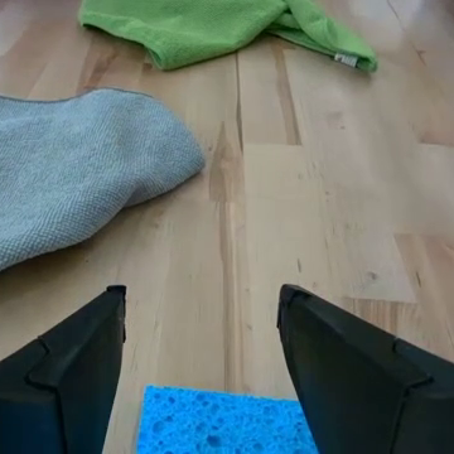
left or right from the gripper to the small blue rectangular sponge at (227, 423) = Right
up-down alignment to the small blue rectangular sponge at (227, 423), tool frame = 7.0 cm down
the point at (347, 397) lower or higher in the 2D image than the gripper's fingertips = Lower
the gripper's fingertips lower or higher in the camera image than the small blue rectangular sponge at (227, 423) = Higher
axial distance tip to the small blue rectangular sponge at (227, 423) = 2.8 cm
